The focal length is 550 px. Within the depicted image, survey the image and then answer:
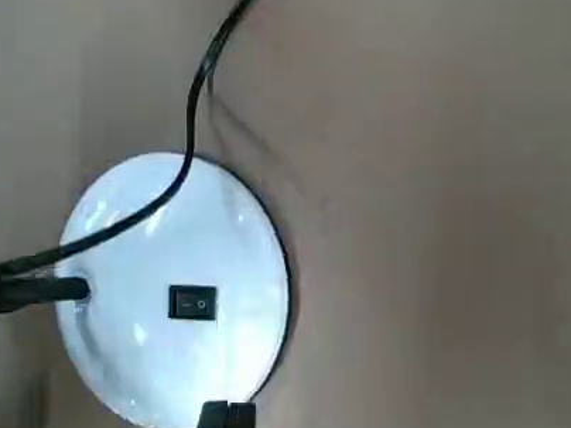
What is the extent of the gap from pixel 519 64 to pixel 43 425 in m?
0.31

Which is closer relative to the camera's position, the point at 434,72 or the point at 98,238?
the point at 434,72

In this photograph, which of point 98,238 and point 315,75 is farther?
point 98,238

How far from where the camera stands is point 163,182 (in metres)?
0.27

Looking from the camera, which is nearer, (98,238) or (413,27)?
(413,27)

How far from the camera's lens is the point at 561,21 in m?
0.21

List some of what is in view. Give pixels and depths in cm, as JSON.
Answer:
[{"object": "switch", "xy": [192, 301], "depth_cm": 25.9}]

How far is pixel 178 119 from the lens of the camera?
278 millimetres

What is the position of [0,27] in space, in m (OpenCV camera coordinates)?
(-0.178, -0.116, 0.337)

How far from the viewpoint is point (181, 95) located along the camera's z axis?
0.913ft

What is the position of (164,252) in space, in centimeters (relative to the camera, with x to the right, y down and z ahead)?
(-6.0, 1.9, 26.7)

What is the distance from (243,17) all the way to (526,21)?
12.5cm

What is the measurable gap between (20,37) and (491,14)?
10.49 inches

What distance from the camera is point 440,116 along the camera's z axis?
22.6 cm

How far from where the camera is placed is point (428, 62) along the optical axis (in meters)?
0.23

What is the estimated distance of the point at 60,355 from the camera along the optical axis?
0.30m

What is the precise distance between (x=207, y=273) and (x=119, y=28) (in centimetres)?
14.5

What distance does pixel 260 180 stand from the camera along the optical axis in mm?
258
